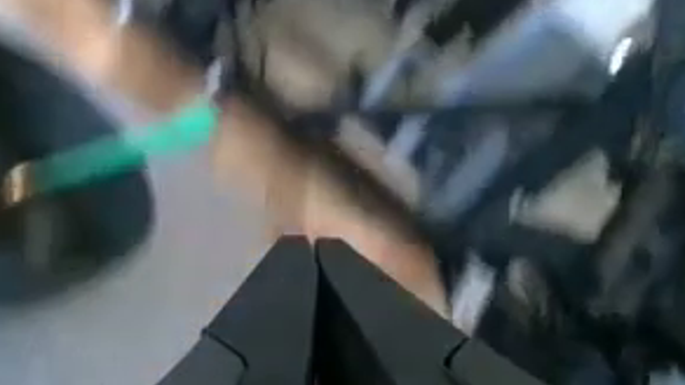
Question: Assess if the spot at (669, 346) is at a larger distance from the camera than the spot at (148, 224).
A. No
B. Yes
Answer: B. Yes

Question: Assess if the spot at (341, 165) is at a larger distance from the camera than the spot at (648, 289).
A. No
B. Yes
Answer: B. Yes

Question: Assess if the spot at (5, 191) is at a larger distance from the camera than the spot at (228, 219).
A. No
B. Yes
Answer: A. No

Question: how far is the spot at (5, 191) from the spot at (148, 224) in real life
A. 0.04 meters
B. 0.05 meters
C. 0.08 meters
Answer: C. 0.08 meters

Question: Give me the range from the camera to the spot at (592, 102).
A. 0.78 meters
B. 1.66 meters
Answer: A. 0.78 meters

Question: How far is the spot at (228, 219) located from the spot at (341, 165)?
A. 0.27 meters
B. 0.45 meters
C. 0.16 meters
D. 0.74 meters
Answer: A. 0.27 meters

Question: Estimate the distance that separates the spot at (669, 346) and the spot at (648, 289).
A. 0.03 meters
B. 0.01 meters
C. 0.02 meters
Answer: A. 0.03 meters

